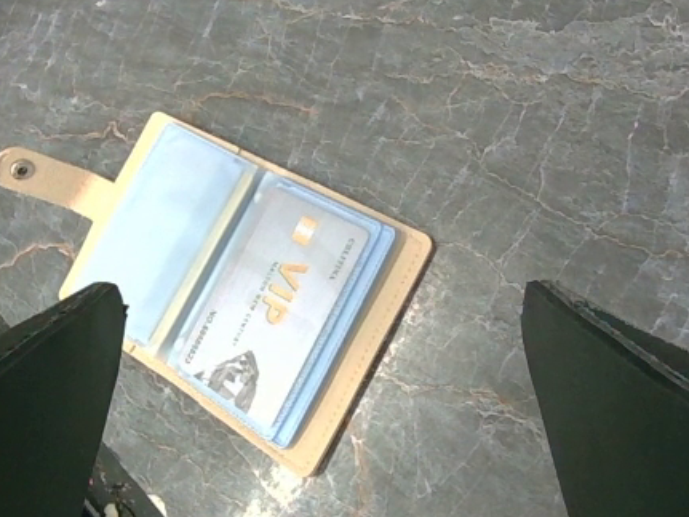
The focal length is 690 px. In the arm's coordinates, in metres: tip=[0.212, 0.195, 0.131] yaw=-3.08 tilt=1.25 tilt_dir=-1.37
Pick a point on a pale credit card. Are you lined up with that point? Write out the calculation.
Pale credit card: pixel (293, 301)
Spot straight below the gripper: (451, 361)
Offset right in the image ≈ -0.061 m
Offset up in the image ≈ 0.026 m
Image right, in the arm's axes = (cos(yaw), sin(yaw)) = (cos(-3.08), sin(-3.08)) = (-0.998, -0.062)
Image up, in the arm's axes = (-sin(yaw), cos(yaw)) = (0.062, -0.998)
Move = offset right · image right + offset up · image up = -0.061 · (-0.998, -0.062) + 0.026 · (0.062, -0.998) = (0.062, -0.022) m
Goal = tip + move = (0.212, 0.195) + (0.062, -0.022) = (0.274, 0.173) m
Distance to move = √(0.062² + (-0.022)²) = 0.066 m
Lined up (within 0.02 m)? 0.066 ≥ 0.02, so no
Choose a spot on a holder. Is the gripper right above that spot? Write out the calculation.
Holder: pixel (133, 189)
Spot straight below the gripper: (451, 361)
Offset right in the image ≈ -0.147 m
Offset up in the image ≈ 0.087 m
Image right, in the arm's axes = (cos(yaw), sin(yaw)) = (cos(-3.08), sin(-3.08)) = (-0.998, -0.062)
Image up, in the arm's axes = (-sin(yaw), cos(yaw)) = (0.062, -0.998)
Move = offset right · image right + offset up · image up = -0.147 · (-0.998, -0.062) + 0.087 · (0.062, -0.998) = (0.152, -0.078) m
Goal = tip + move = (0.212, 0.195) + (0.152, -0.078) = (0.364, 0.117) m
Distance to move = √(0.152² + (-0.078)²) = 0.171 m
Lined up (within 0.02 m)? 0.171 ≥ 0.02, so no
